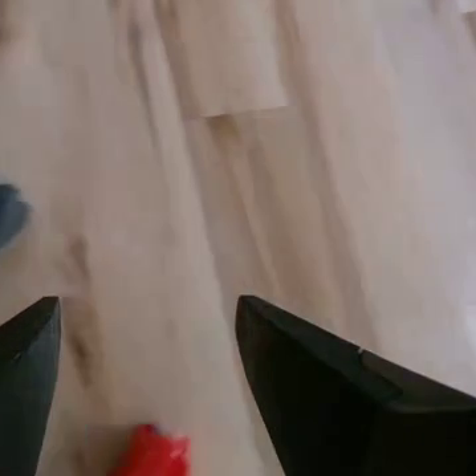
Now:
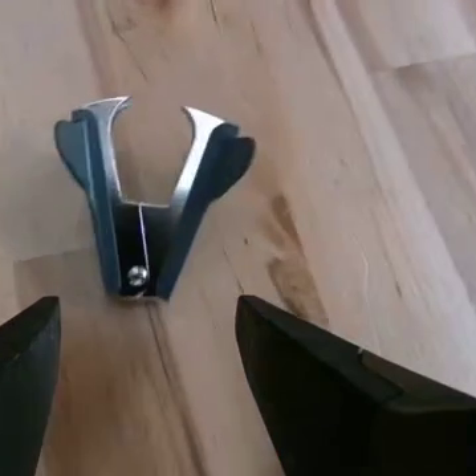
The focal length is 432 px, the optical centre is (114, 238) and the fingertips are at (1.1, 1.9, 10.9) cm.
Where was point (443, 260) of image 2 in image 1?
[216, 301]
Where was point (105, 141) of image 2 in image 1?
out of view
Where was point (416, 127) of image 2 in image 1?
[216, 175]
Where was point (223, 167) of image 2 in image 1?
[2, 224]
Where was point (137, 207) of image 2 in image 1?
out of view
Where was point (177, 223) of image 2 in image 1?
out of view
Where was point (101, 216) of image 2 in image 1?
out of view
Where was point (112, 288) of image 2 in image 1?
out of view
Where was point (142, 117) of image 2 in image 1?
out of view
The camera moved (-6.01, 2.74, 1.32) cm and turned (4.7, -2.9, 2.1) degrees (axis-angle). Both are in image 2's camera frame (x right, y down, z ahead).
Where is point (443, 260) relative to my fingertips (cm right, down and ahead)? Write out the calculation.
Same point in image 1: (216, 301)
Lens distortion: small
Corrected for the turn = (216, 301) rotated by (-4.7, 2.9, -2.1) degrees = (244, 335)
Disparity in x = 244 - 443 = -199 px
Pixels from centre = 244 - 114 = 130 px
Depth = (focal length * move right - pixels from centre * move ahead) / disparity = (432 * (-6.01) - 130 * 1.32) / (-199) = (-2596.32 - 171.6) / (-199) = -2767.92 / (-199) = 13.9 cm
Right of the camera = (x - centre x) * depth / focal length = (443 - 114) * 13.9 / 432 = 10.6 cm
Down from the camera = (y - centre y) * depth / focal length = (260 - 238) * 13.9 / 432 = 0.7 cm
Offset = (right, down, depth) - fingertips = (10.6, 0.7, 13.9) - (1.1, 1.9, 10.9) = (9.5, -1.2, 3.0) cm
Between the fingers? no
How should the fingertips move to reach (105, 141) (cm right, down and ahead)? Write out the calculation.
Same point in image 1: out of view, so can't triangulate
Estimated depth ~ 12.3 cm
Right of the camera = (x - centre x) * depth / focal length = (105 - 114) * 12.3 / 432 = -0.3 cm
Down from the camera = (y - centre y) * depth / focal length = (141 - 238) * 12.3 / 432 = -2.8 cm
Offset = (right, down, depth) - fingertips = (-0.3, -2.8, 12.3) - (1.1, 1.9, 10.9) = (-1.4, -4.7, 1.4) cm
Between the fingers? no
